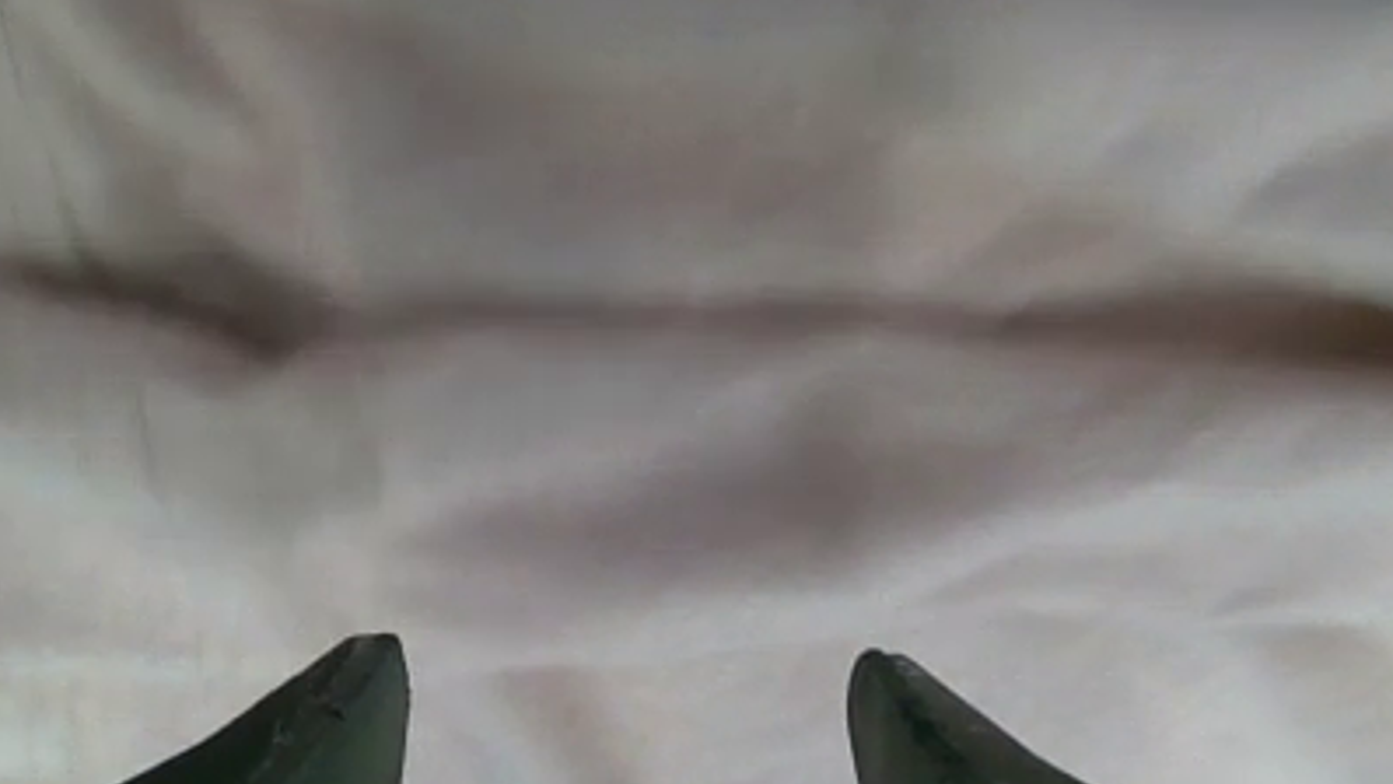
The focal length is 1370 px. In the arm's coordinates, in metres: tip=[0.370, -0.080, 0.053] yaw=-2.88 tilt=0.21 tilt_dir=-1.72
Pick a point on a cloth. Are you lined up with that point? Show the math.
Cloth: pixel (645, 204)
Spot straight below the gripper: (615, 544)
Gap right in the image ≈ 0.004 m
Gap up in the image ≈ 0.040 m
Image right, in the arm's axes = (cos(yaw), sin(yaw)) = (cos(-2.88), sin(-2.88)) = (-0.966, -0.259)
Image up, in the arm's axes = (-sin(yaw), cos(yaw)) = (0.259, -0.966)
Move = gap right * image right + gap up * image up = 0.004 * (-0.966, -0.259) + 0.040 * (0.259, -0.966) = (0.006, -0.040) m
Target = tip + move = (0.370, -0.080) + (0.006, -0.040) = (0.376, -0.120) m
Distance to move = sqrt(0.006^2 + (-0.040)^2) = 0.040 m
Lined up (within 0.02 m)? 0.040 >= 0.02, so no
